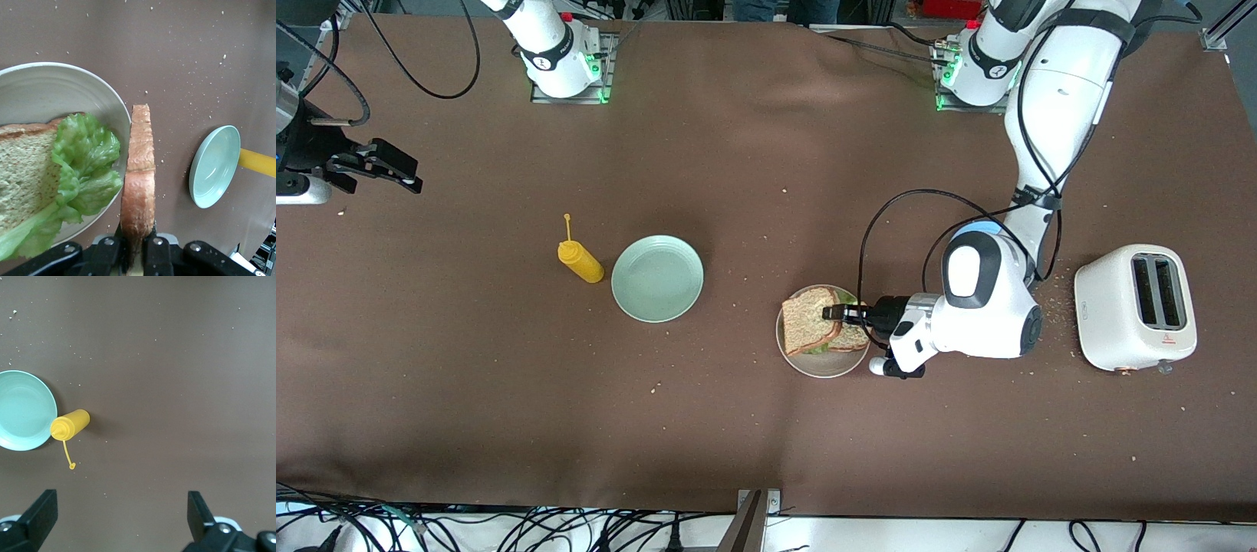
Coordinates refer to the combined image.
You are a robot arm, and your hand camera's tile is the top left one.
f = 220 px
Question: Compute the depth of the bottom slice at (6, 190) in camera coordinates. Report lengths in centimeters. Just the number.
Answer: 19.8

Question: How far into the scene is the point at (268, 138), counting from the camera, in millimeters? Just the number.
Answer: 811

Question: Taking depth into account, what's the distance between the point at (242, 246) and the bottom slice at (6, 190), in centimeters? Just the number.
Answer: 109.7

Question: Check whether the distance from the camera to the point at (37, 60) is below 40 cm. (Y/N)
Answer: Y

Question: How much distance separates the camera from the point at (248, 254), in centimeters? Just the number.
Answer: 113.2

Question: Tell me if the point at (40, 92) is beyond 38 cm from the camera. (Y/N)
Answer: N

